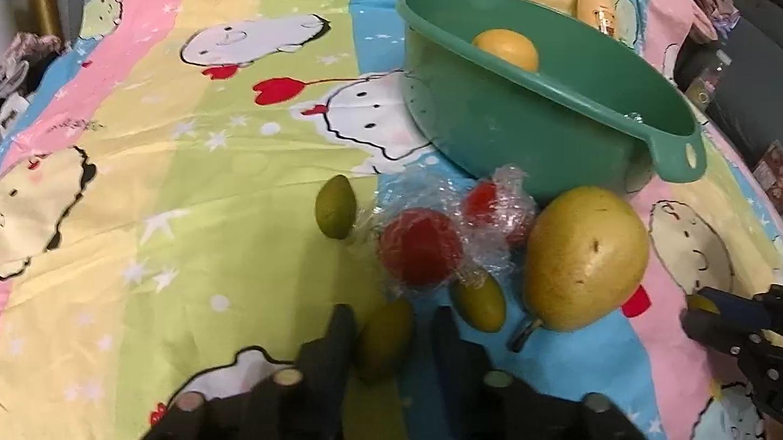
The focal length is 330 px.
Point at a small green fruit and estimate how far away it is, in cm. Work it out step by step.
Location: (384, 339)
Edges: (360, 330), (407, 350)
Size in the image = √((407 − 360)² + (350 − 330)²) = 51 px
Actual size ≈ 1.8 cm
Depth = focal length × actual size ÷ size in the image = 330 × 1.8 ÷ 51 = 11.6 cm
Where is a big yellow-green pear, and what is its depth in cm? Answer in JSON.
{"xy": [584, 258], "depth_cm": 10.5}
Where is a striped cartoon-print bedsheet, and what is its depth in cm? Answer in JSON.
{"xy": [127, 214], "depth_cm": 13.9}
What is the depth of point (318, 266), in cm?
13.9
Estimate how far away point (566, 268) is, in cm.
10.8
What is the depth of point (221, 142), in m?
0.180
